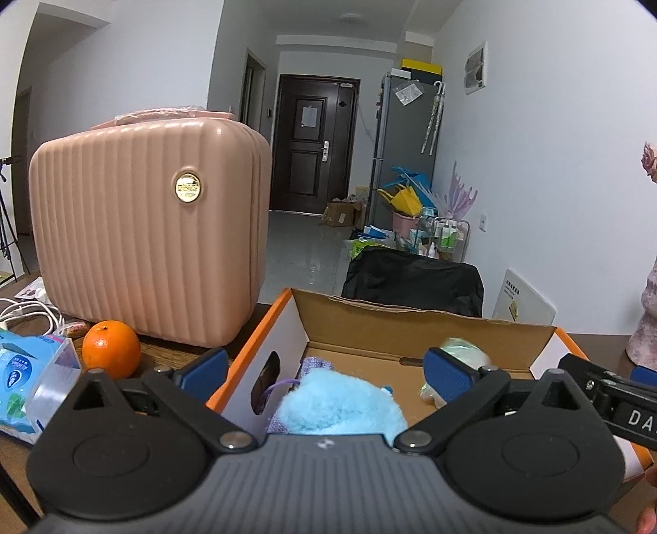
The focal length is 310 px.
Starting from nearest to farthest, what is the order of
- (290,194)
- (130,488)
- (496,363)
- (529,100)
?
(130,488)
(496,363)
(529,100)
(290,194)

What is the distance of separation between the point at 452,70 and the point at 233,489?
2.880 metres

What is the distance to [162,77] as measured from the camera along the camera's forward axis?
1.940m

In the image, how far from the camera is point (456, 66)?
1928 millimetres

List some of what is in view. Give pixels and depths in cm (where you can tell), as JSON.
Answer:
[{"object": "fluffy light blue plush", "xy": [341, 405], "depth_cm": 16.8}, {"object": "pink ribbed suitcase", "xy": [148, 230], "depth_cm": 24.6}, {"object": "purple cloth", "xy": [316, 363]}, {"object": "blue wipes pack", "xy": [29, 382]}]

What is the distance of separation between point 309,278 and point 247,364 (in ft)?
7.464

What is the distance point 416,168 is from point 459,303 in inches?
77.48

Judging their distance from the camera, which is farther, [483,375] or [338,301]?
[338,301]

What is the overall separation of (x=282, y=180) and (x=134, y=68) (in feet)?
9.146

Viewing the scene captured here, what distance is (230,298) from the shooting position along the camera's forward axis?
27.8 centimetres

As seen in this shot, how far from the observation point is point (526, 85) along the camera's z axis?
1018 millimetres

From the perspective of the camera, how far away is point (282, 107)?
4004 mm

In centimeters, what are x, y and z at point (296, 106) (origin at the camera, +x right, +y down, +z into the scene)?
(-44.9, -246.2, 399.5)

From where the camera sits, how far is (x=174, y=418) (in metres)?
0.067

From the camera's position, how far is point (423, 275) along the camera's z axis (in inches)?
40.90

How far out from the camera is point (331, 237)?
11.682 feet

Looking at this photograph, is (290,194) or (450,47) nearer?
(450,47)

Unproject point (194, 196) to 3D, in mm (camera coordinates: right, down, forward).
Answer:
(-111, -65, 234)
